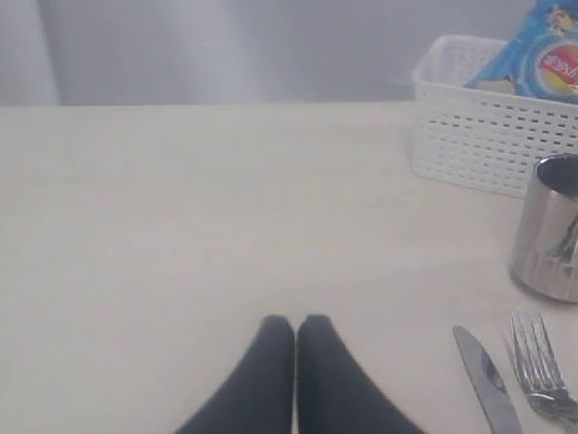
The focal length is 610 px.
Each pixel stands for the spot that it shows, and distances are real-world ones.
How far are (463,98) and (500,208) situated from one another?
9.6cm

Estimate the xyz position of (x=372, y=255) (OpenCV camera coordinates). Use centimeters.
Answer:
(6.2, 2.9, 45.3)

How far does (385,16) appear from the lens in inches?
29.37

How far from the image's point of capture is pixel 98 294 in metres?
0.418

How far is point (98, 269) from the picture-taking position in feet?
1.449

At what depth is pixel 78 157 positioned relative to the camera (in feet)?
1.915

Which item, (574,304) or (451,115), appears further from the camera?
(451,115)

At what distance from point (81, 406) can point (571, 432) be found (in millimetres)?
264

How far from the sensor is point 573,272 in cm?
38.9

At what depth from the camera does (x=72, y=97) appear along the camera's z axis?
0.838m

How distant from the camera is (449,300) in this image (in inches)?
16.23

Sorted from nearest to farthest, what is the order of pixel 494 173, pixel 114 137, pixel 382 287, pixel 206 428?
pixel 206 428
pixel 382 287
pixel 494 173
pixel 114 137

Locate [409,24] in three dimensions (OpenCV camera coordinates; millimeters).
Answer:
(148, -236, 748)

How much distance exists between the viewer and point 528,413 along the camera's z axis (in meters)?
0.336

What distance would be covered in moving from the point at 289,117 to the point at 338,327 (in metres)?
0.329

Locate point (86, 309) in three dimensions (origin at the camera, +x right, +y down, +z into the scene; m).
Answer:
(-0.133, 0.060, 0.407)

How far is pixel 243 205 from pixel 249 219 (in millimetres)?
22

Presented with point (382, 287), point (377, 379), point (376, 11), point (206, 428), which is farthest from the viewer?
point (376, 11)

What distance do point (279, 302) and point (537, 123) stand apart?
0.244 m

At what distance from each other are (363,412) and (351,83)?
0.751 m

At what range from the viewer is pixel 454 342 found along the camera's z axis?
37.9 centimetres

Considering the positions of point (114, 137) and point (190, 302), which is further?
point (114, 137)

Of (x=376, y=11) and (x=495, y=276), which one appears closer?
(x=495, y=276)
